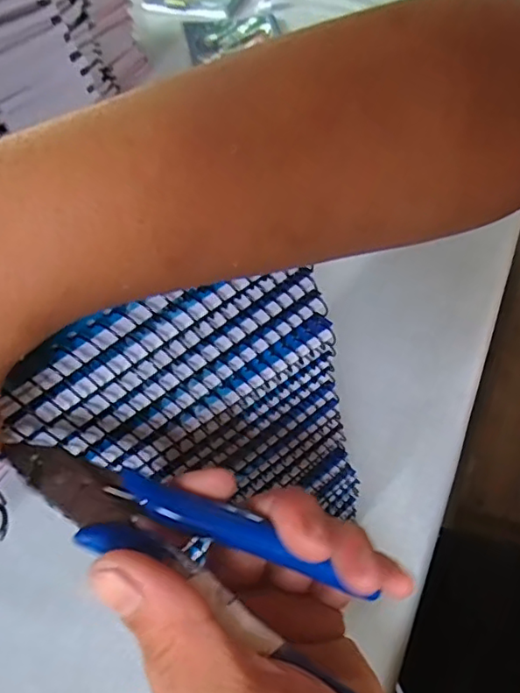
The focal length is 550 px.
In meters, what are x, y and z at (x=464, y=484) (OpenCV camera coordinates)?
(0.426, 0.289, 1.033)

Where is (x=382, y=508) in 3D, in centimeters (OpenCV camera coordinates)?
(10.0, 13.1, 40.8)

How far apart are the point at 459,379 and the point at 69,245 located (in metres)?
0.42

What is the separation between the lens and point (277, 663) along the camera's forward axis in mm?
144

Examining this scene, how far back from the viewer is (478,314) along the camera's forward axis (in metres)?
0.49

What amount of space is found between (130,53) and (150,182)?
2.975ft

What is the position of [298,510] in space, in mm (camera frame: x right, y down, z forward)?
(15, 54, 172)

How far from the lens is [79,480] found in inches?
6.62

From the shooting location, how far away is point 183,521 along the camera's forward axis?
0.17 meters

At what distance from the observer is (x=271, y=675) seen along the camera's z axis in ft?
0.45

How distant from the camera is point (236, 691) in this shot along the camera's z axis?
0.433ft

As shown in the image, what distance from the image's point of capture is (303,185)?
0.446 ft

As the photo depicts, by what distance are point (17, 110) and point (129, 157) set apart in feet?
1.13

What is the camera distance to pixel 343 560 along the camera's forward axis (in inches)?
6.53

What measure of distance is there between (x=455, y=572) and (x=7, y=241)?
1.672 ft

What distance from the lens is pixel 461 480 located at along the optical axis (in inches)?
40.88

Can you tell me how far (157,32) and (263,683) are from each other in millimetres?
1168
